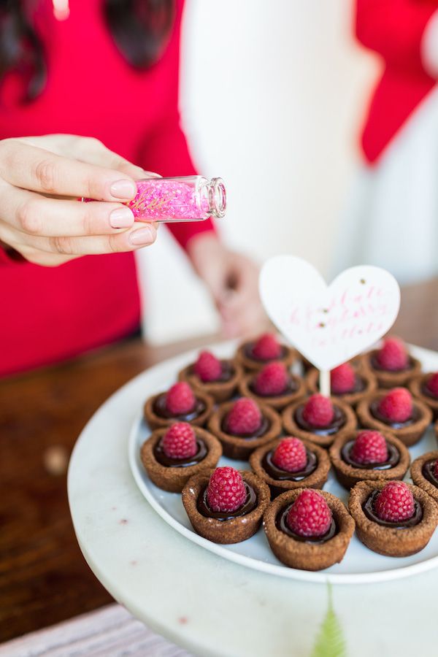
The chocolate tart located at (x=302, y=545) sits 44 cm from the camera.
The depth at the white heart paper located at (x=328, y=308) is 53 cm.
Checking the glass vial located at (x=179, y=199) against the spot at (x=15, y=457), the one with less depth is the glass vial located at (x=179, y=199).
Of the spot at (x=84, y=122) and the spot at (x=98, y=445), the camera is closer to the spot at (x=98, y=445).
The distance between the lens and the raspberry located at (x=225, y=490) is 46 cm.
From the viewpoint of this photo, the spot at (x=263, y=452) is 51 cm away.
Straight-line distance, the raspberry located at (x=225, y=490) to the chocolate tart located at (x=302, y=545): 5 cm.
